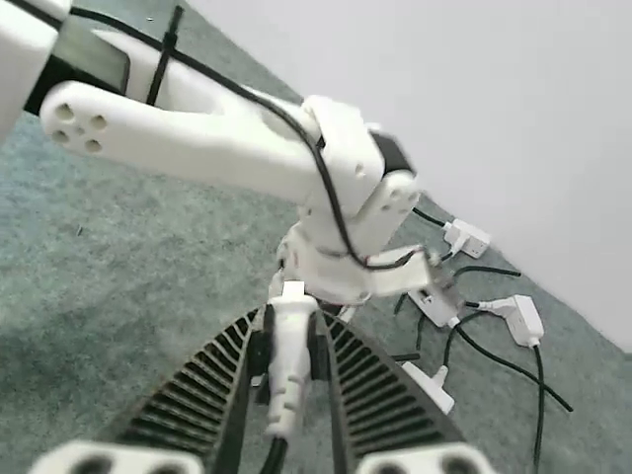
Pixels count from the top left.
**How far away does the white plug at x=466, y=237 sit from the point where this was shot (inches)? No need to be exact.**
22

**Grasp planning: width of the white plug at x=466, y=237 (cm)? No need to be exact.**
5

